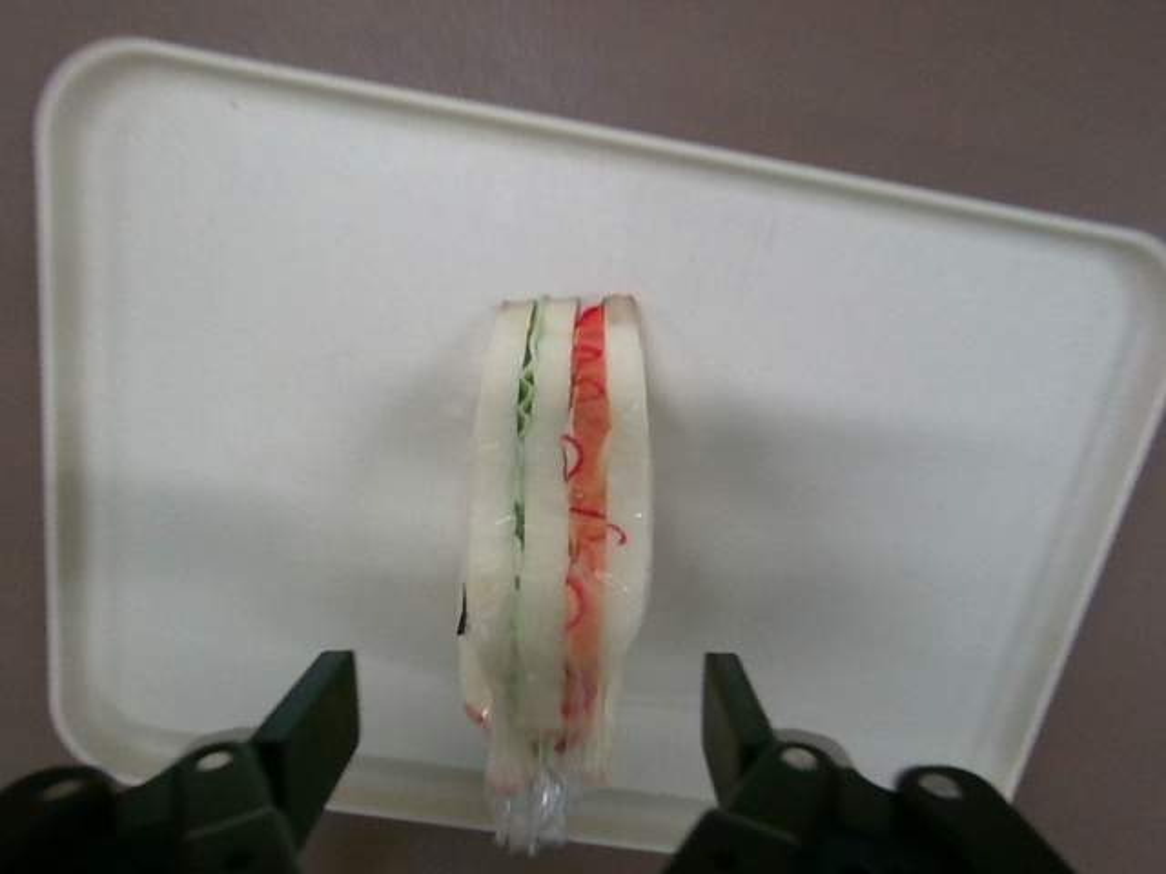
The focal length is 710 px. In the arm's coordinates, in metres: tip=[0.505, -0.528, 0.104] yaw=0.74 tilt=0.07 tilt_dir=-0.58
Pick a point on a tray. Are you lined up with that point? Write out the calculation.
Tray: at (274, 366)
Spot straight below the gripper: (537, 651)
Error right in the picture ≈ -0.094 m
Error up in the picture ≈ 0.060 m
Picture right, in the arm's axes = (cos(yaw), sin(yaw)) = (cos(0.74), sin(0.74)) = (0.738, 0.674)
Picture up, in the arm's axes = (-sin(yaw), cos(yaw)) = (-0.674, 0.738)
Move = error right * picture right + error up * picture up = -0.094 * (0.738, 0.674) + 0.060 * (-0.674, 0.738) = (-0.110, -0.019) m
Target = tip + move = (0.505, -0.528) + (-0.110, -0.019) = (0.395, -0.547) m
Distance to move = sqrt((-0.110)^2 + (-0.019)^2) = 0.112 m
Lined up (within 0.02 m)? 0.112 >= 0.02, so no
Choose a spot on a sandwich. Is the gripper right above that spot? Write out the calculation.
Sandwich: at (554, 530)
Spot straight below the gripper: (537, 651)
Error right in the picture ≈ 0.005 m
Error up in the picture ≈ 0.025 m
Picture right, in the arm's axes = (cos(yaw), sin(yaw)) = (cos(0.74), sin(0.74)) = (0.738, 0.674)
Picture up, in the arm's axes = (-sin(yaw), cos(yaw)) = (-0.674, 0.738)
Move = error right * picture right + error up * picture up = 0.005 * (0.738, 0.674) + 0.025 * (-0.674, 0.738) = (-0.013, 0.022) m
Target = tip + move = (0.505, -0.528) + (-0.013, 0.022) = (0.492, -0.506) m
Distance to move = sqrt((-0.013)^2 + 0.022^2) = 0.026 m
Lined up (within 0.02 m)? 0.026 >= 0.02, so no
